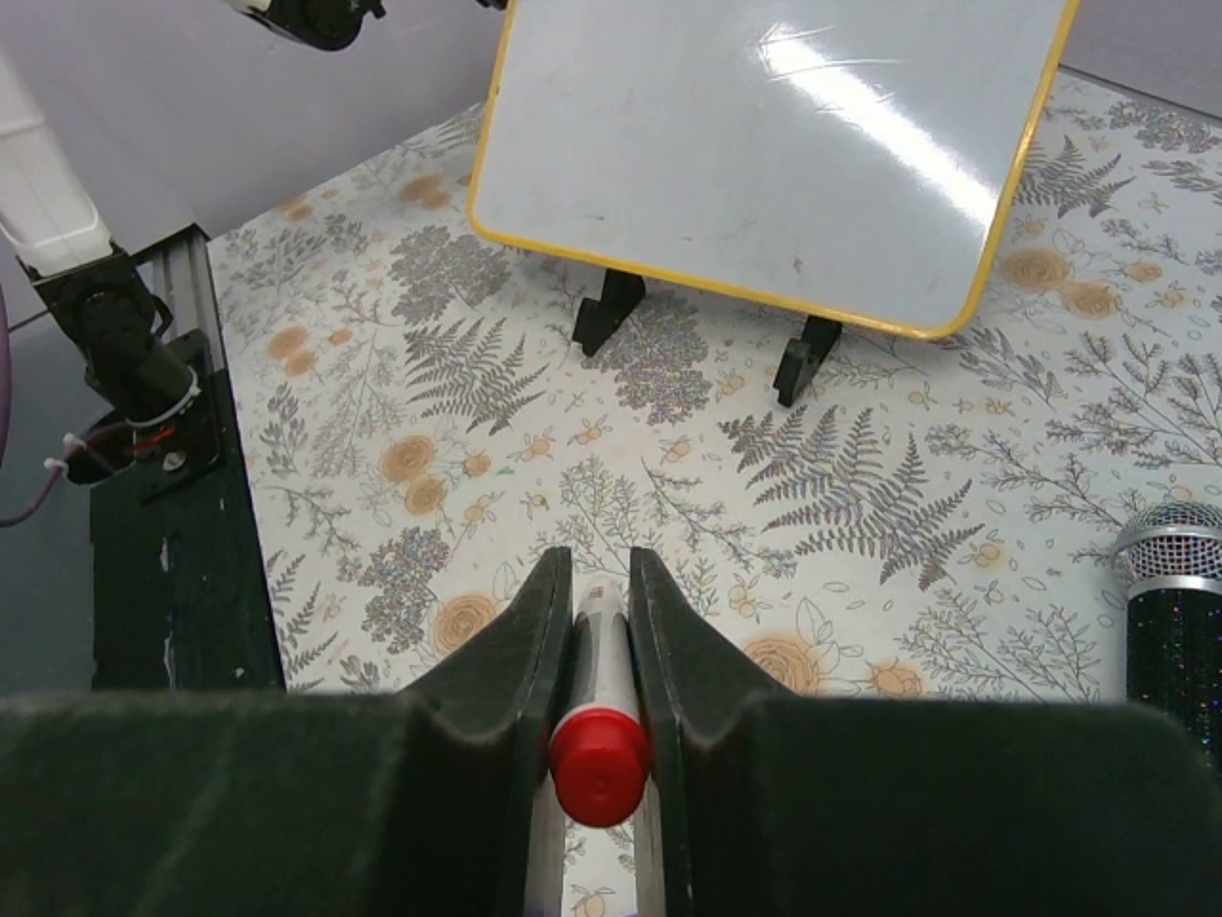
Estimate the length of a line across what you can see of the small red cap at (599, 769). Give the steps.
Real size ≈ 1.2 cm
Endpoints: (599, 709), (599, 826)
Apparent size = 826 − 709 = 117 px
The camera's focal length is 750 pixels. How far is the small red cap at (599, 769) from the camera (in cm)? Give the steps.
Depth = focal length × real size / apparent size = 750 × 1.2 / 117 = 7.7 cm
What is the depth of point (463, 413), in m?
0.53
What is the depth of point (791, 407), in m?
0.45
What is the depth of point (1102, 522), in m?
0.36
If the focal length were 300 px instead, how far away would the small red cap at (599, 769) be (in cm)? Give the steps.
Depth = focal length × real size / apparent size = 300 × 1.2 / 117 = 3.1 cm
